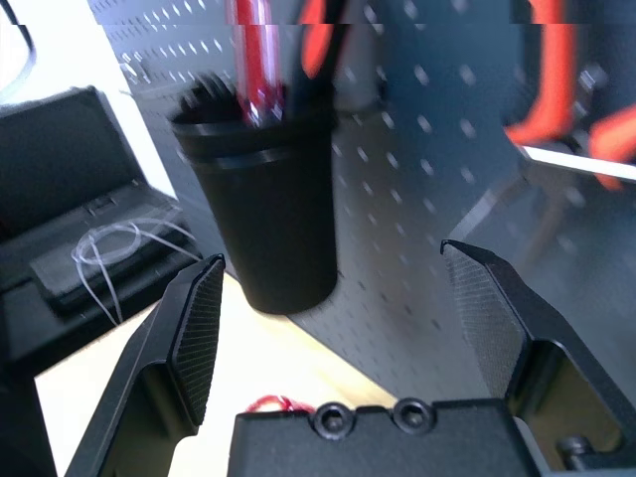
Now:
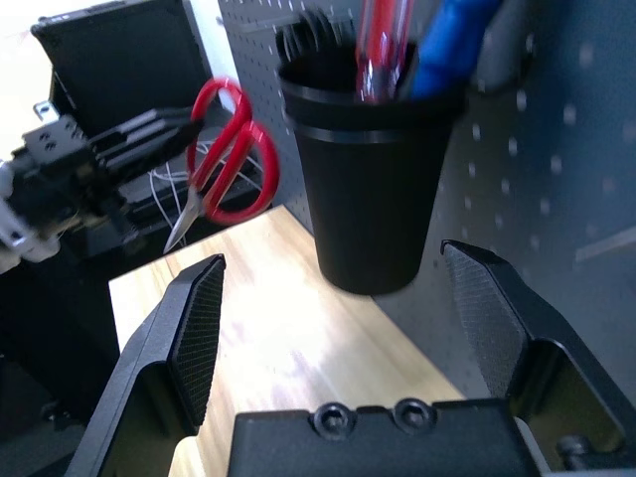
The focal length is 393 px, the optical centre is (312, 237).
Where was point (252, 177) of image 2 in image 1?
[186, 247]
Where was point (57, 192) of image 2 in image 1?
out of view
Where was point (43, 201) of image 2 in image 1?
out of view
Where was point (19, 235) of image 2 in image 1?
out of view
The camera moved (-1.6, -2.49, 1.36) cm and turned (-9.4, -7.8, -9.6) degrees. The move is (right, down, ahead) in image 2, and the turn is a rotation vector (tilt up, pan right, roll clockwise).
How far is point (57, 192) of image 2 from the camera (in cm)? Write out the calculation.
In image 1: out of view, so can't triangulate
Depth by eye ~ 23.5 cm
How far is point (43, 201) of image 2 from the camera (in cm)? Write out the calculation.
In image 1: out of view, so can't triangulate
Depth by eye ~ 23.4 cm
